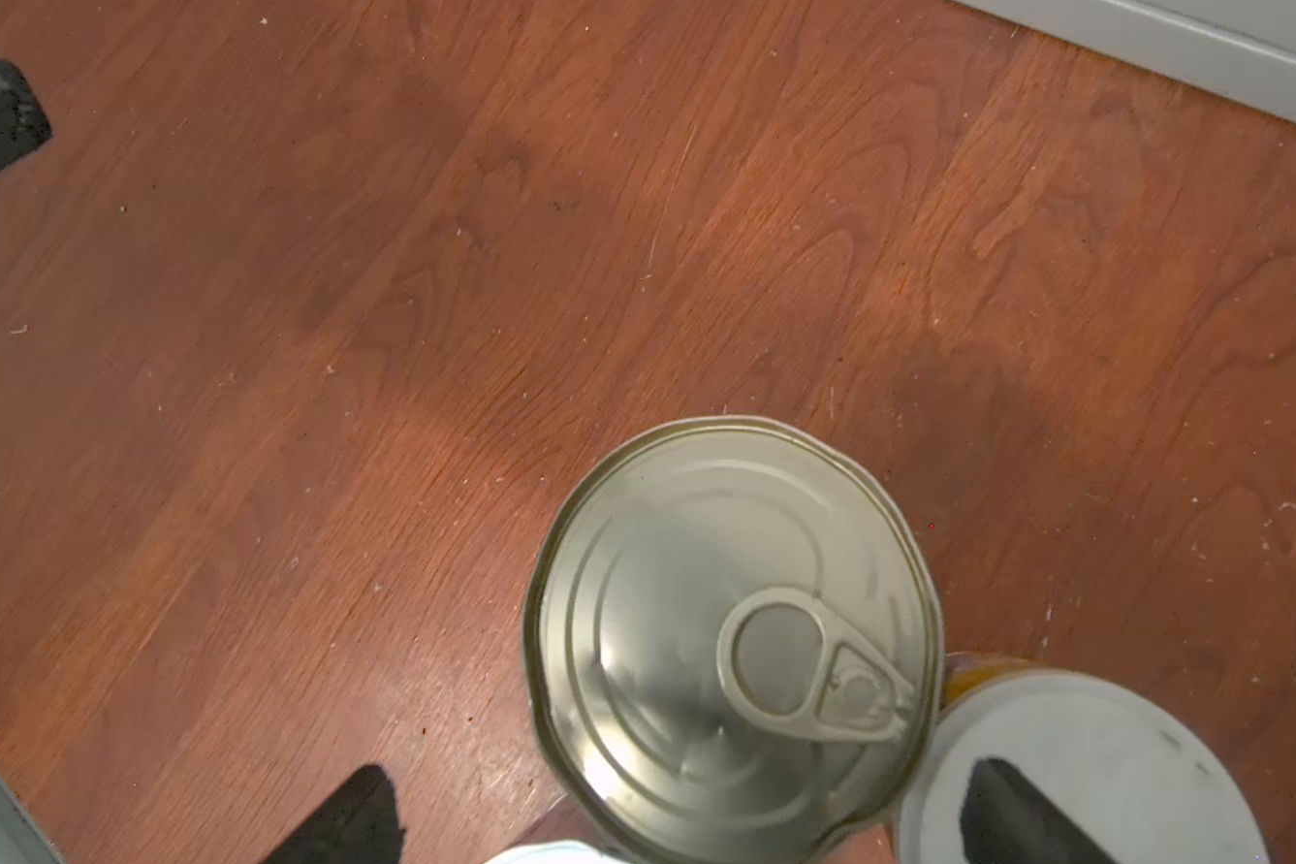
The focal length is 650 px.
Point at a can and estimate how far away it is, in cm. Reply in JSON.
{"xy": [733, 617], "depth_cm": 11.4}
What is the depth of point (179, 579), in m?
0.260
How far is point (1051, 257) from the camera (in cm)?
22.4
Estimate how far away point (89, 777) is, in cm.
24.8
